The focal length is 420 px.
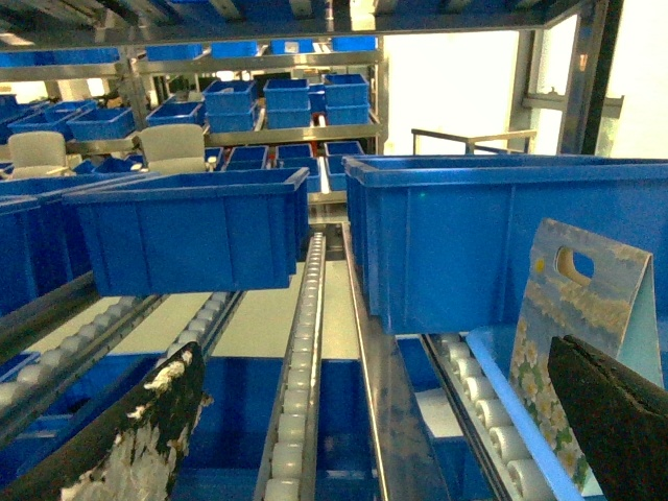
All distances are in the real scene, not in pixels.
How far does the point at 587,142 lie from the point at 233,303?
769 mm

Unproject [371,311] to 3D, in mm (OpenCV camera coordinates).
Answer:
(29, 56, 462)

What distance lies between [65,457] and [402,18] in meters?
1.007

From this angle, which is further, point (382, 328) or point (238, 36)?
point (238, 36)

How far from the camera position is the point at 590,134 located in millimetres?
850

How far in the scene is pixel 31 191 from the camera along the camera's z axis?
0.909 m

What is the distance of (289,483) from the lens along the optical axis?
0.289 meters

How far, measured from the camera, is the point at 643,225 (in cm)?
42.0

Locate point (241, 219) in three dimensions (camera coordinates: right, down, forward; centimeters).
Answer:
(-15.7, -6.2, 64.3)

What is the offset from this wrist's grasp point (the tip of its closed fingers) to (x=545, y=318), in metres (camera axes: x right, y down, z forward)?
(0.140, 0.021, 0.210)

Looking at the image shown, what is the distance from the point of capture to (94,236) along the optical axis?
25.06 inches

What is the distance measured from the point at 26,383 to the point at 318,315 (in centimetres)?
34.6

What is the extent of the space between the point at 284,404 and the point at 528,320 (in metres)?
0.224

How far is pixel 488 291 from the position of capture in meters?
0.430

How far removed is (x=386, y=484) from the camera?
0.827 feet

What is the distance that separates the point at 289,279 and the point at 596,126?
2.249 feet

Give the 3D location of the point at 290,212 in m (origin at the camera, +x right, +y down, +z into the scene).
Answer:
(-0.086, -0.077, 0.674)

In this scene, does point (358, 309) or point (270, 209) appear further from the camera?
point (270, 209)

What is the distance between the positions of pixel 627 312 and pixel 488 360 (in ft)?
0.509

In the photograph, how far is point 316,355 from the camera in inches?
18.78

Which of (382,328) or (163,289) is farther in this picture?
(163,289)

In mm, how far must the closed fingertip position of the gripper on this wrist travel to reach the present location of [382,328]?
356

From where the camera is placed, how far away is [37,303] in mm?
596

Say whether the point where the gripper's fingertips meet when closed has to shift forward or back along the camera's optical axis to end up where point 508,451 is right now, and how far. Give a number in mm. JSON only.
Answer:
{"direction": "forward", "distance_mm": 202}

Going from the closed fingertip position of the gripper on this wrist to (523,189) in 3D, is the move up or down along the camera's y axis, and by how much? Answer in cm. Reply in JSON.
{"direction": "up", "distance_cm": 9.0}

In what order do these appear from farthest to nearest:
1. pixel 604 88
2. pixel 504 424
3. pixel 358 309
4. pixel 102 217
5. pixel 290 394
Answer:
1. pixel 604 88
2. pixel 102 217
3. pixel 358 309
4. pixel 290 394
5. pixel 504 424

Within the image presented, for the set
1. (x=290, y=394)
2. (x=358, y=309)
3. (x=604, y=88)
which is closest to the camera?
(x=290, y=394)
